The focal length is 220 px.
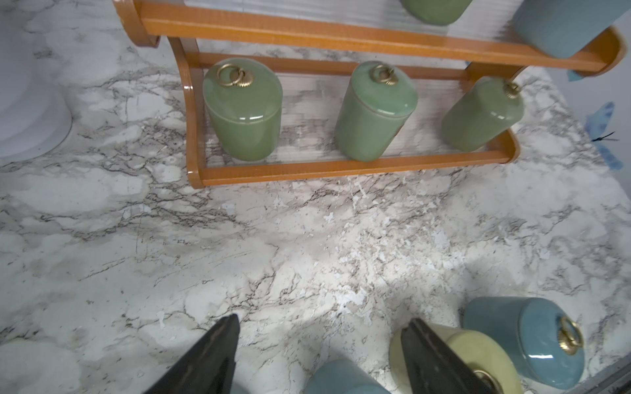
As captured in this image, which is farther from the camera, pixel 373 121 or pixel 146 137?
pixel 146 137

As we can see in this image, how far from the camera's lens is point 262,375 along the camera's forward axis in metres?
0.222

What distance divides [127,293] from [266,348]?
0.487 feet

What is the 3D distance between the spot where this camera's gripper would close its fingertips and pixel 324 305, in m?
0.173

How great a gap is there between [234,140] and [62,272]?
0.204 m

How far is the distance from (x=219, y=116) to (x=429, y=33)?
0.675 feet

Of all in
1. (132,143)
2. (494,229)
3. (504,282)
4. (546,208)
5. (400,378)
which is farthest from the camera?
(546,208)

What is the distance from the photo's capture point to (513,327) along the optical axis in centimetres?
22.2

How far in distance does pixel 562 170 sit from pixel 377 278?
0.443 metres

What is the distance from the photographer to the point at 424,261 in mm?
301

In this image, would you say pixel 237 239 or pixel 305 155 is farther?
pixel 305 155

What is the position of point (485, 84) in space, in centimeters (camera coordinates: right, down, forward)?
(21.9, -14.3, 29.1)

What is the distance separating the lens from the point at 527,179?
0.396 metres

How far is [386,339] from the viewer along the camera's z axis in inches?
10.16

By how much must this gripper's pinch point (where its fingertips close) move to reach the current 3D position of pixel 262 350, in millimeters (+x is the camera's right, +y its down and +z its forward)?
(-58, 95, 134)

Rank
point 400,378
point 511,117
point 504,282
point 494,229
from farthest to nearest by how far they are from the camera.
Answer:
point 494,229 → point 504,282 → point 511,117 → point 400,378

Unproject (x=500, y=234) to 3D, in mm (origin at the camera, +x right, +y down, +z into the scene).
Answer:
(281, 49, 343)

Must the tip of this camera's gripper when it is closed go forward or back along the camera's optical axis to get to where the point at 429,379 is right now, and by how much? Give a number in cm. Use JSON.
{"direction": "back", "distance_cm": 2.0}

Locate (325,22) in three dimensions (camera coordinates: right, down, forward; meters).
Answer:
(0.005, -0.131, 0.173)

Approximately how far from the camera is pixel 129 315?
21.5 cm

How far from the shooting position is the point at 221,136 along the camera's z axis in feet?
0.766

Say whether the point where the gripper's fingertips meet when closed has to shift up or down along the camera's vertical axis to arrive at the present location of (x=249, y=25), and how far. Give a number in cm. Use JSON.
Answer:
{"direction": "up", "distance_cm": 16.4}

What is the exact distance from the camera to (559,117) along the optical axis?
1.570 feet

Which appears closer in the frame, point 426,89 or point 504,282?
point 504,282

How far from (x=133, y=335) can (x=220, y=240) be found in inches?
4.31

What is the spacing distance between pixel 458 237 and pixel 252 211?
0.964 ft

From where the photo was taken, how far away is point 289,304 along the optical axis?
0.814ft
